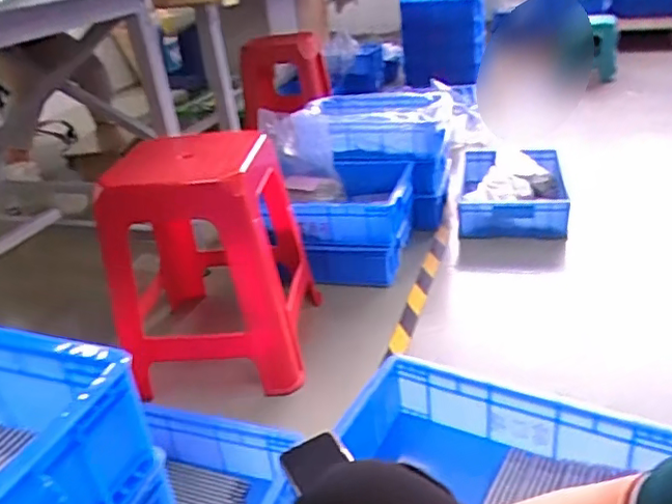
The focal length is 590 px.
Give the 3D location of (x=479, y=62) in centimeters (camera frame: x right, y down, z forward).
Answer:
(63.9, -84.1, 261.1)

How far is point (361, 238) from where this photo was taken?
139.4 cm

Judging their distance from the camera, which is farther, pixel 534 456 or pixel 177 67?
pixel 177 67

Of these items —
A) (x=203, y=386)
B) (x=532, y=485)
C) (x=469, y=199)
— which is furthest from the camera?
(x=469, y=199)

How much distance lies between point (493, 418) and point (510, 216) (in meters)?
0.793

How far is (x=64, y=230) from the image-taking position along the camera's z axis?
1.564 metres

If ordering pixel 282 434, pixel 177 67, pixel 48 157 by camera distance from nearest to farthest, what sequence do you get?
pixel 282 434
pixel 48 157
pixel 177 67

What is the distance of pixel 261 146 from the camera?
3.780 feet

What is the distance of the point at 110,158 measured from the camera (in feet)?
6.437

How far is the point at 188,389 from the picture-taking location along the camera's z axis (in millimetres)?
1207

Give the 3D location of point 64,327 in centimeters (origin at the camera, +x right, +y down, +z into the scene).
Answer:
(-81.1, 22.5, 182.5)

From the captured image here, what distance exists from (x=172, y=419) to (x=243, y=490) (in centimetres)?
16.1

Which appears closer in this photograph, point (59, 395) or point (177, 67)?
point (59, 395)

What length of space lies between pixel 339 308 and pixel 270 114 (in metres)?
0.486

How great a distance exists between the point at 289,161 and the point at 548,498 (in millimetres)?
1181

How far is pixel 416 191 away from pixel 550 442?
0.819 m

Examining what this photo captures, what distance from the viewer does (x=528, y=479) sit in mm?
780

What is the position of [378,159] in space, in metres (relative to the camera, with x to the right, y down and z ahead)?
(0.112, -0.244, 1.559)

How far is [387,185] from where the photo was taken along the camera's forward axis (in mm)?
1503

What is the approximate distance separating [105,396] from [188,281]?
1.012m

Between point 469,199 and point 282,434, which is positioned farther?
point 469,199

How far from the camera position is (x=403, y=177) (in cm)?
149.3

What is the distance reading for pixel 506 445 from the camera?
835 millimetres
